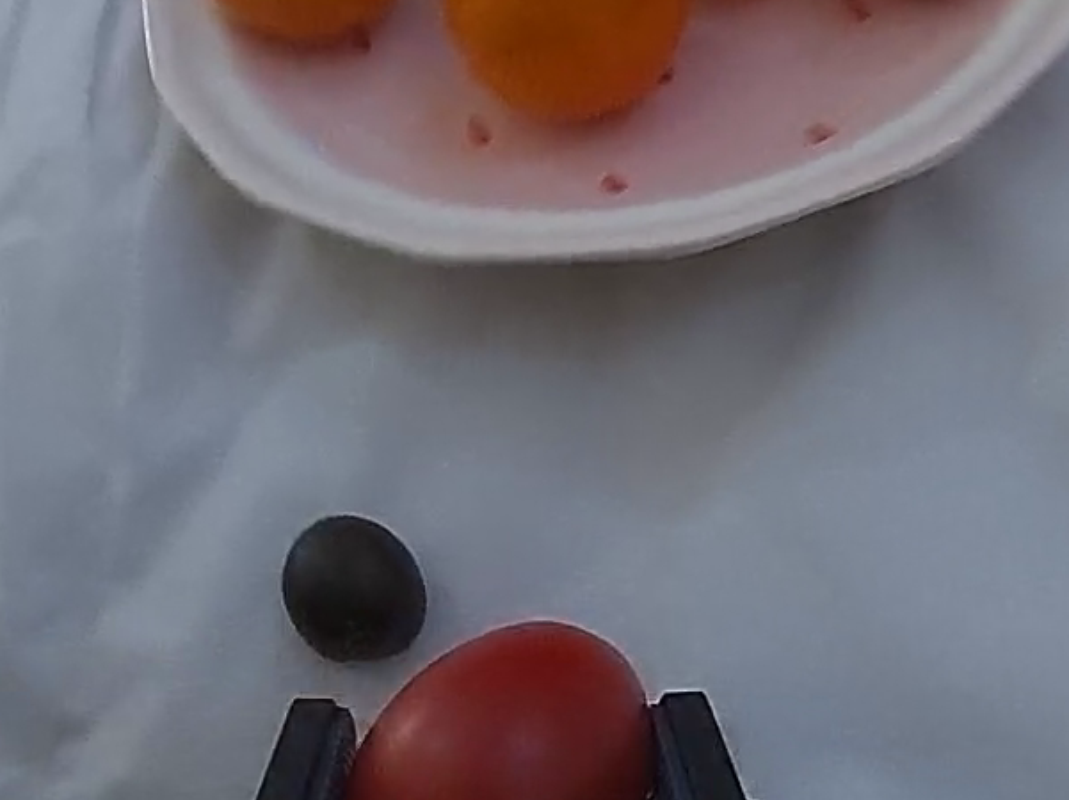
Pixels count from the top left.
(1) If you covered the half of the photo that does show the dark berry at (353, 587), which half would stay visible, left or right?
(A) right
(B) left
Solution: A
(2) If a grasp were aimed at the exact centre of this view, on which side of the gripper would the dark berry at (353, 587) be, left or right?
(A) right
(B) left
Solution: B
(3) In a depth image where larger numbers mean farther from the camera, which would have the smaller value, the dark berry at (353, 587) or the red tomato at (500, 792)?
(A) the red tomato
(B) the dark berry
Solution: A
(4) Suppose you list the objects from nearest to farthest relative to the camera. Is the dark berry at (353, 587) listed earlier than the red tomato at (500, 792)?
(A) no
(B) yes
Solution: A
